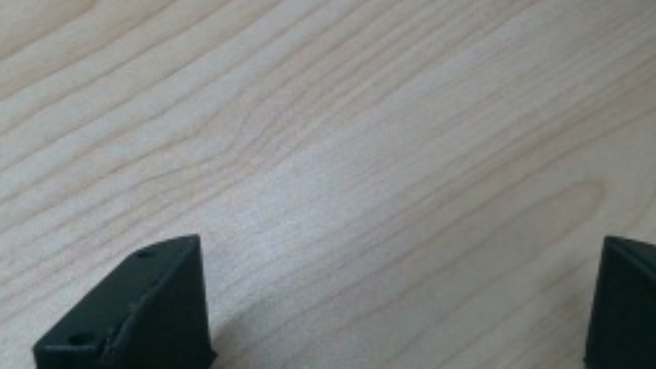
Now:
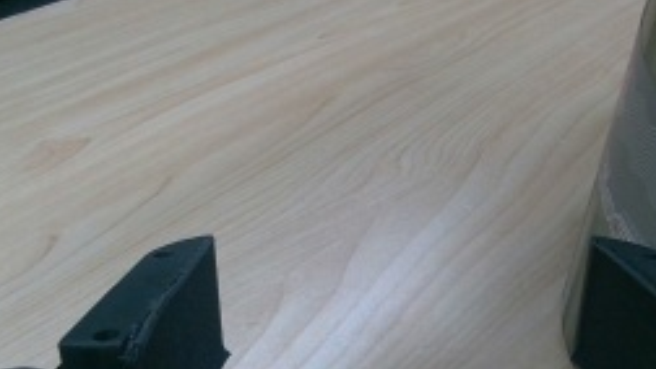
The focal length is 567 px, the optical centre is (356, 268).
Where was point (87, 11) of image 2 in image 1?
out of view
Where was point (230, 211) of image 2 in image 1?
out of view
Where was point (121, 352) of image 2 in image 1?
on the gripper
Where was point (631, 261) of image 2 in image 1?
on the gripper
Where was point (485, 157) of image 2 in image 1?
out of view
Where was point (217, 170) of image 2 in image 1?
out of view
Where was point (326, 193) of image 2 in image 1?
out of view
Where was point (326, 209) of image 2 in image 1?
out of view
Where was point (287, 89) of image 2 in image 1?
out of view
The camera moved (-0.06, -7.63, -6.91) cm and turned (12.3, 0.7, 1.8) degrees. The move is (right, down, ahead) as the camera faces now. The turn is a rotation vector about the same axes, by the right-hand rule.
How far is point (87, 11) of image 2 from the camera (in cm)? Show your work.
Match in image 1: out of view, so can't triangulate
Depth ≈ 42.2 cm
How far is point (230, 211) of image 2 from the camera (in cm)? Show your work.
Match in image 1: out of view, so can't triangulate
Depth ≈ 28.4 cm
